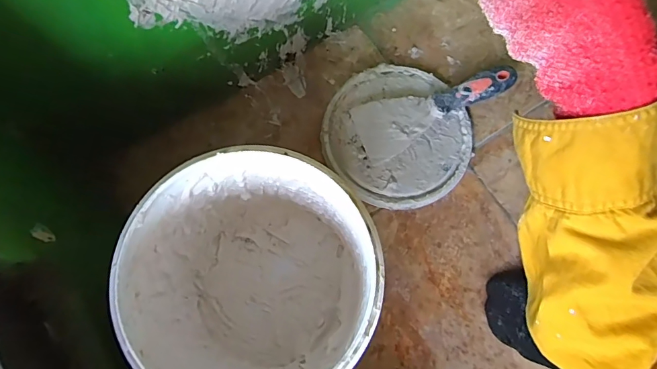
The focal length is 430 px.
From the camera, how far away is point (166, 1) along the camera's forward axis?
371mm

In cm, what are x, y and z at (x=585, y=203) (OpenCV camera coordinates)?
(14.6, 1.1, 24.1)

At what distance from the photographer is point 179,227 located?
1.220 ft

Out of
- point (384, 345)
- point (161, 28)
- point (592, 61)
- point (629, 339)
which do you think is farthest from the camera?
point (384, 345)

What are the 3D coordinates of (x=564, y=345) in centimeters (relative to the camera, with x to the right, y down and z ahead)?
(15.0, 10.2, 27.0)

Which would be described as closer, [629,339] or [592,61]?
[592,61]

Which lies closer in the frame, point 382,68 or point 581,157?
point 581,157

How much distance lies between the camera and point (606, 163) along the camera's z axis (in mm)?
224

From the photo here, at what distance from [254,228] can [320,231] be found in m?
0.074

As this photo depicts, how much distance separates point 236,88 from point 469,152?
29.5 cm

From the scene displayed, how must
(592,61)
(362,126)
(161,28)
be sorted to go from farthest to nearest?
(362,126), (161,28), (592,61)

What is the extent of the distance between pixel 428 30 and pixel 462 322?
367 mm

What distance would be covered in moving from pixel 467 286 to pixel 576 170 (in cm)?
26.9

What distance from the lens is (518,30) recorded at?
0.750 feet

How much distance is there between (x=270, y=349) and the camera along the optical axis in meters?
0.447

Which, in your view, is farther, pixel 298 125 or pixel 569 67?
pixel 298 125

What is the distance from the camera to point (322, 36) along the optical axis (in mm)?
551

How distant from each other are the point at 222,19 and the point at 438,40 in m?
0.282

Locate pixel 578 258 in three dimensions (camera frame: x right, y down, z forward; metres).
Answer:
(0.148, 0.044, 0.253)

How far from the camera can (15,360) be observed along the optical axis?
252mm

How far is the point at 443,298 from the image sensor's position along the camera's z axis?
0.470 metres

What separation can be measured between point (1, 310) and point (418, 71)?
46.5 centimetres

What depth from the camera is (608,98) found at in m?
0.217
